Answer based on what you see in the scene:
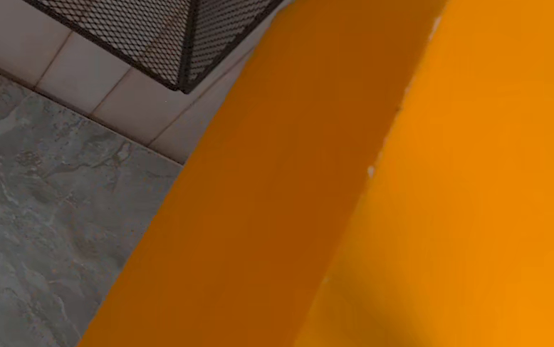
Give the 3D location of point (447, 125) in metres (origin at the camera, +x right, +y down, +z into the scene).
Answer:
(0.036, -0.009, 0.105)

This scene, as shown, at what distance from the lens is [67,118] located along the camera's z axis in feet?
1.679

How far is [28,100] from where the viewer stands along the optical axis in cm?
48.7

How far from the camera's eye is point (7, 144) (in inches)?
18.06

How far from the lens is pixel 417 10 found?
12.0 centimetres

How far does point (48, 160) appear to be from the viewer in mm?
481

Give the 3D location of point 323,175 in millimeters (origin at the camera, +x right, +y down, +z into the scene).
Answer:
(10, 1, 103)

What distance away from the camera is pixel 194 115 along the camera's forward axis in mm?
544

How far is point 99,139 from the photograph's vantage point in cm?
52.9

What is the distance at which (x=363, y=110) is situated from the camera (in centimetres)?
10.8

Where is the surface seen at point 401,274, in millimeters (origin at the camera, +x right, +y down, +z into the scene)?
(24, 18, 91)

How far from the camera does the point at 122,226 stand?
510mm

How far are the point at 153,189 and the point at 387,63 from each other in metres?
0.473
